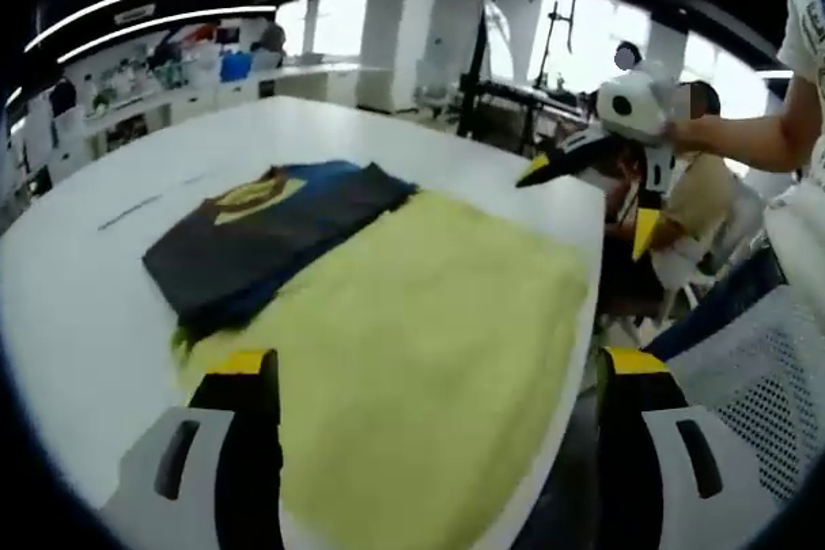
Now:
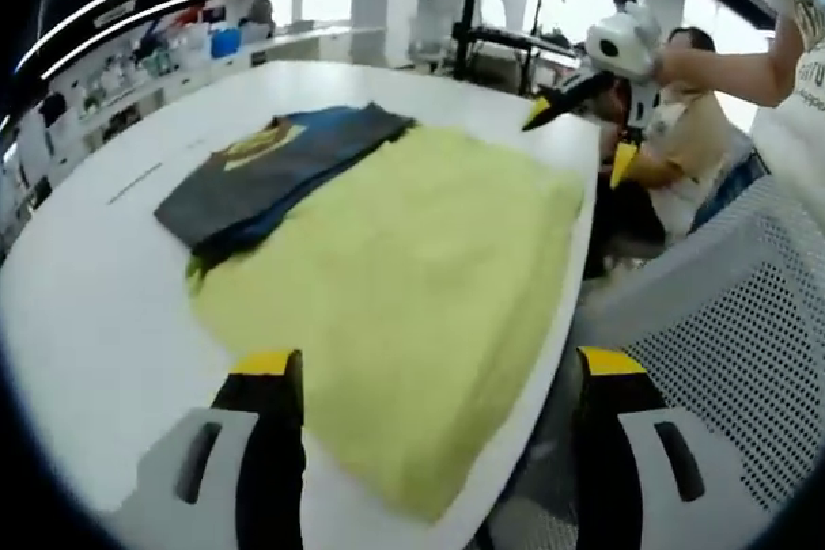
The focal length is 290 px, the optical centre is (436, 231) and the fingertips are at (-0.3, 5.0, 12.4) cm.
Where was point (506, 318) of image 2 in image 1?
[506, 422]
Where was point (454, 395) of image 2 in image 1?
[454, 495]
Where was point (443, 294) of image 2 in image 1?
[442, 397]
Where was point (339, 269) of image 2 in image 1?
[333, 363]
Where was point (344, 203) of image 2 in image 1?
[341, 281]
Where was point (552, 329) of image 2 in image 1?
[551, 427]
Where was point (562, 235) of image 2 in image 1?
[566, 328]
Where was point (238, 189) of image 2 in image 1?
[229, 250]
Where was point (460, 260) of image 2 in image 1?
[460, 358]
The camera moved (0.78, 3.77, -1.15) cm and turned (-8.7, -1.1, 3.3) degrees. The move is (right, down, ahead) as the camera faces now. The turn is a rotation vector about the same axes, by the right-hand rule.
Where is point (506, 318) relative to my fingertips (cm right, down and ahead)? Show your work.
Same point in image 1: (506, 422)
Lens distortion: too large to triangulate
Depth ~ 17.5 cm
Right of the camera ~ 4.4 cm
Down from the camera ~ 5.5 cm
Offset = (right, down, depth) - fingertips = (4.4, 5.5, 17.5) - (-0.3, 5.0, 12.4) = (4.7, 0.5, 5.1) cm
Is that point where the fingertips would close? no
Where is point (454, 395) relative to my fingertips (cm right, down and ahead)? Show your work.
Same point in image 1: (454, 495)
Lens distortion: too large to triangulate
Depth ~ 13.5 cm
Right of the camera ~ 0.9 cm
Down from the camera ~ 8.7 cm
Offset = (right, down, depth) - fingertips = (0.9, 8.7, 13.5) - (-0.3, 5.0, 12.4) = (1.2, 3.7, 1.1) cm
Is that point where the fingertips would close? no
